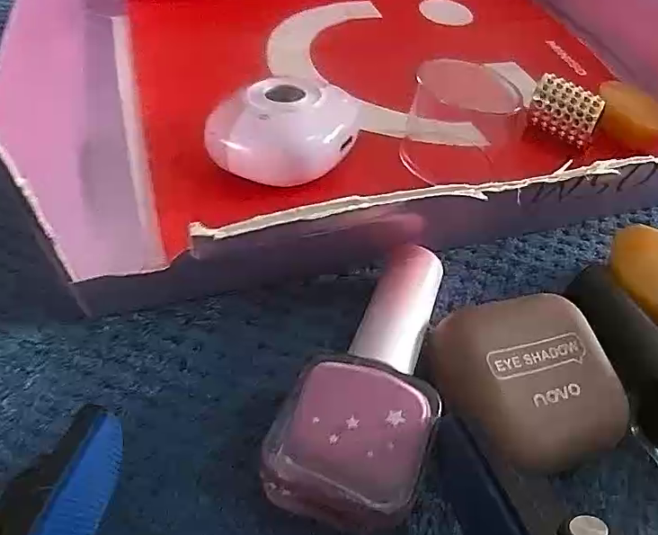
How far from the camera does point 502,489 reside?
0.261 feet

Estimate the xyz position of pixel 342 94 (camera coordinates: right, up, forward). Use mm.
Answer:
(5, 59, 184)

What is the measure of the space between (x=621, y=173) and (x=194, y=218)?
0.135 metres

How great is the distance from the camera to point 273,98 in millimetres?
175

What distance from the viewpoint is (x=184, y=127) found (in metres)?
0.200

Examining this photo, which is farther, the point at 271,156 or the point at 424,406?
the point at 271,156

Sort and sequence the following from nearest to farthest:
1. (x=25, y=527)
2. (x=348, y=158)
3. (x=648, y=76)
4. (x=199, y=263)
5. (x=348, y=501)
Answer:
(x=25, y=527) < (x=348, y=501) < (x=199, y=263) < (x=348, y=158) < (x=648, y=76)

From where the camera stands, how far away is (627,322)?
0.478 ft

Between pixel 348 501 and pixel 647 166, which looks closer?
pixel 348 501

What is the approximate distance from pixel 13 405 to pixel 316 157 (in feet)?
0.369

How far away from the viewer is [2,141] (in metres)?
0.095

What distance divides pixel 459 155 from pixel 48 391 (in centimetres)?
16.2

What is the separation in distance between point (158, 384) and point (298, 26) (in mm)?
202

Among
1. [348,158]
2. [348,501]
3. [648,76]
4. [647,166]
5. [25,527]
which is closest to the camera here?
[25,527]

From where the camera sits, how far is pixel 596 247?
184 millimetres

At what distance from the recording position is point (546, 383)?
0.413 feet

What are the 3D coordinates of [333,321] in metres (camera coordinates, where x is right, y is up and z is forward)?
(0.001, -0.015, 0.152)

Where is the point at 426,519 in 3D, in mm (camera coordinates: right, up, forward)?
(24, -58, 119)

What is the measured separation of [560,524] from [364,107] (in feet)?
0.601

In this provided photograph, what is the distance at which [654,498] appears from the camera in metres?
0.125

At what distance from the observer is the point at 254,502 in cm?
11.7

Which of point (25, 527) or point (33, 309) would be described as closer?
point (25, 527)
